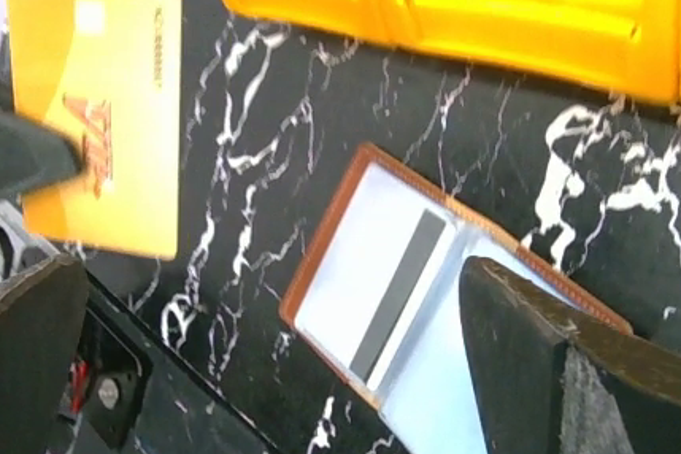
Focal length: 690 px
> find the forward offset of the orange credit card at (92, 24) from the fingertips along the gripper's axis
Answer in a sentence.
The remaining forward travel before the fingers are even with the orange credit card is 84mm.
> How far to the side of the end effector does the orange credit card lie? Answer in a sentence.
Centering the tool tip on the orange credit card calls for a sideways translation of 52mm to the left.
